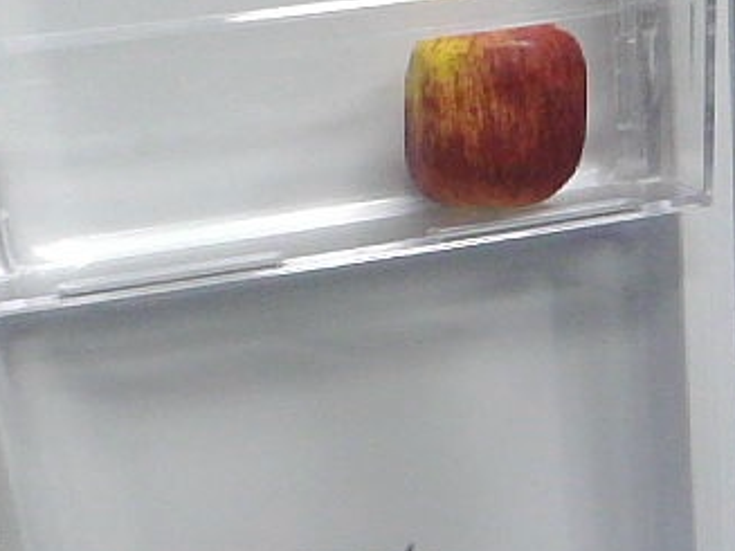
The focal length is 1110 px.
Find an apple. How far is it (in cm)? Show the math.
Pixel: (495, 102)
Edge pixels: (405, 115), (585, 115)
Size in pixels = 585 - 405 = 180 px
True size ≈ 6.8 cm
Distance from the camera = focal length * true size / size in pixels = 1110 * 6.8 / 180 = 41.9 cm
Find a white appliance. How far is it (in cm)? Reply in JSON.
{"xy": [576, 394], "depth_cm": 51.3}
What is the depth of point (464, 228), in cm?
43.4
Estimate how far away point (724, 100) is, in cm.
46.0
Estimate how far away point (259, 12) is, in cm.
43.1
